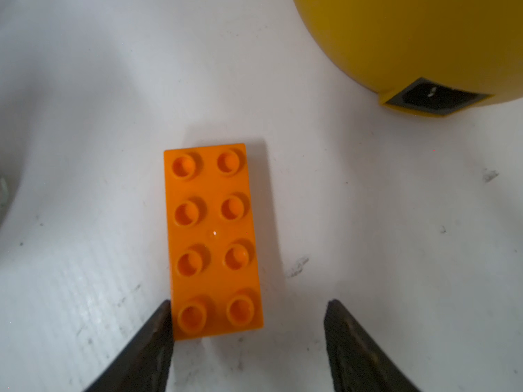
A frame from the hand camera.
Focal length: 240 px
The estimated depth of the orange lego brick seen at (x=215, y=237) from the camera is 0.085 meters.
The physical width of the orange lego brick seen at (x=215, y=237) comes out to 0.031 meters.
